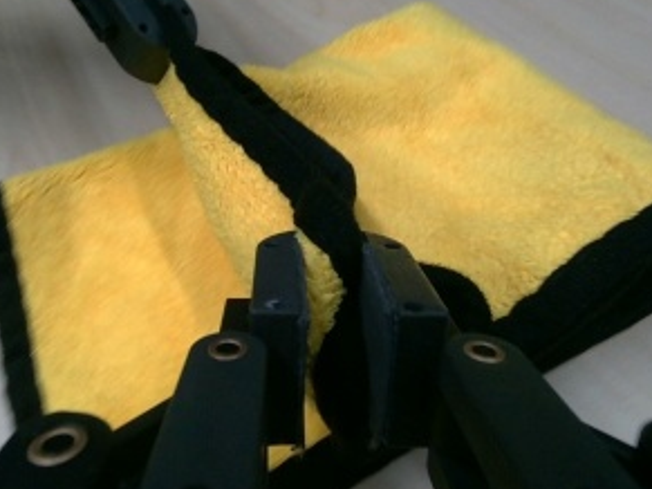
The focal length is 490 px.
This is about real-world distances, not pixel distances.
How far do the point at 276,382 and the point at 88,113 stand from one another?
19.6 centimetres

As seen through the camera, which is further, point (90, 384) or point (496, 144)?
point (496, 144)

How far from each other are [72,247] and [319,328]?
114mm

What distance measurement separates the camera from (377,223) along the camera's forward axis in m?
0.15

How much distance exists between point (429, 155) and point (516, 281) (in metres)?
0.07

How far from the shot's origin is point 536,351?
0.350ft

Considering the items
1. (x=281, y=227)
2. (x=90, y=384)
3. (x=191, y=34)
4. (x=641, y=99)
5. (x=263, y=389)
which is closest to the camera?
(x=263, y=389)

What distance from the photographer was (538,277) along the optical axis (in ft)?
0.38

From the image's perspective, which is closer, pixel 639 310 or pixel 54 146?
pixel 639 310

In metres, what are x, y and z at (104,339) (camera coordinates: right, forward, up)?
(-0.069, 0.145, -0.030)

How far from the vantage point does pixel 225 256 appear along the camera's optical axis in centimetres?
15.9

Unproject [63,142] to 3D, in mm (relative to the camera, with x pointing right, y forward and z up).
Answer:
(-118, 207, 46)

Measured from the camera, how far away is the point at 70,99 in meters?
0.23

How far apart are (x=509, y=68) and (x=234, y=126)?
118 millimetres

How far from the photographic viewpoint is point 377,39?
20.7cm

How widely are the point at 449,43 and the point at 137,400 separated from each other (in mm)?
169

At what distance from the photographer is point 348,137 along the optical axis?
178 millimetres

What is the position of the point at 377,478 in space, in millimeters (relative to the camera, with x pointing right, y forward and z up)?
(11, 108, -51)

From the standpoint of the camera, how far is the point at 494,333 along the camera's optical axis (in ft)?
0.35

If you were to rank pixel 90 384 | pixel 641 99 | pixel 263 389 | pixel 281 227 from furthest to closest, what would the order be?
pixel 641 99 > pixel 90 384 > pixel 281 227 > pixel 263 389

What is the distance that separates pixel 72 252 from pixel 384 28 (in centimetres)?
15.5

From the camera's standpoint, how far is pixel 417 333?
0.243 feet
